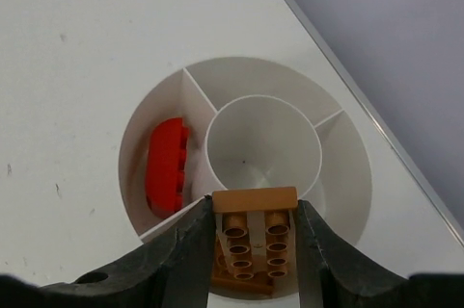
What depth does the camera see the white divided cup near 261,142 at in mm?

around 247 millimeters

